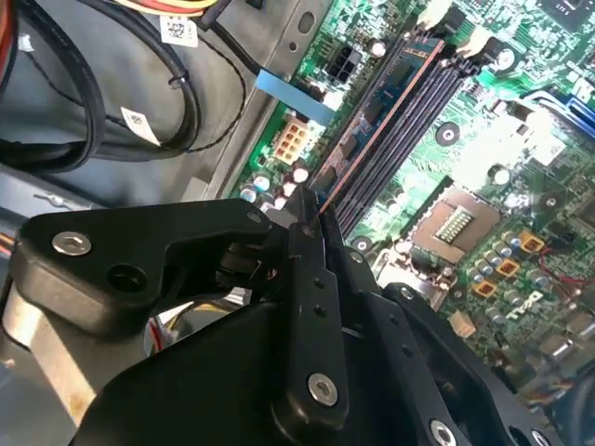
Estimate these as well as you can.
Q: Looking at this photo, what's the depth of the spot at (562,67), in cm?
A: 16.6 cm.
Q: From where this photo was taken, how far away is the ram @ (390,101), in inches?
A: 5.8 in.
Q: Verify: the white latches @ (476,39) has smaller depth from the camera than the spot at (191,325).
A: Yep.
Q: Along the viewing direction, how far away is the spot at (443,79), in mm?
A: 162 mm.
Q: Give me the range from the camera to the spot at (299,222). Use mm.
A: 127 mm.
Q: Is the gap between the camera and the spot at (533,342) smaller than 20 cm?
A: Nope.
